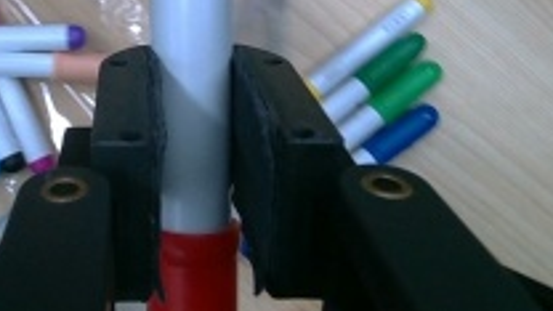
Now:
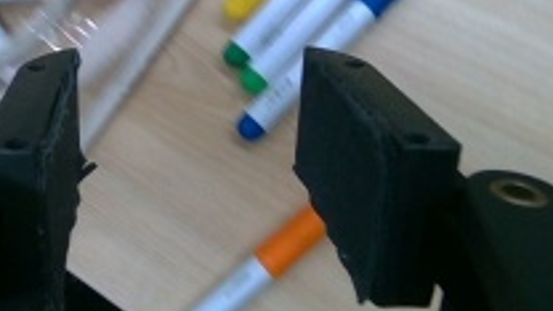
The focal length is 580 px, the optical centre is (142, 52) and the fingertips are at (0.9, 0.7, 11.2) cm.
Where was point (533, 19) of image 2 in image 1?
[513, 195]
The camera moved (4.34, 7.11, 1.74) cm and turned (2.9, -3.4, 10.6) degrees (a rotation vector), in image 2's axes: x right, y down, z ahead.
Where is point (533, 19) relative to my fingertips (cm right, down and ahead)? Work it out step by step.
Same point in image 1: (513, 195)
Lens distortion: small
With the camera's turn undone = (513, 195) rotated by (-2.9, 3.4, -10.6) degrees = (592, 155)
Shift in y = 155 - 19 = 136 px
Pixels from centre = 155 - 52 = 103 px
Depth = (focal length · move down - pixels from centre · move ahead) / shift = (580 · 7.11 - 103 · 1.74) / 136 = (4123.8 - 179.22) / 136 = 3944.58 / 136 = 29.0 cm
Right of the camera ≈ 19.7 cm
Down from the camera ≈ -1.7 cm
Offset = (right, down, depth) - fingertips = (19.7, -1.7, 29.0) - (0.9, 0.7, 11.2) = (18.8, -2.4, 17.8) cm
Is that point where the fingertips would close? no
